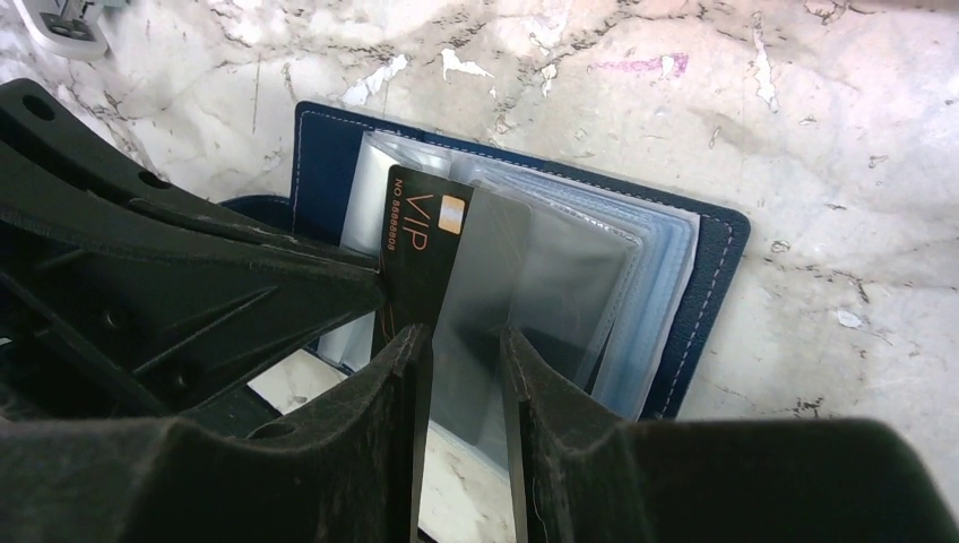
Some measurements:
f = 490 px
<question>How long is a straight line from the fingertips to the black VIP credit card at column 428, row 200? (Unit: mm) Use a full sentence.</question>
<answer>Distance from the claw tips to the black VIP credit card at column 428, row 200 is estimated at 46 mm.</answer>
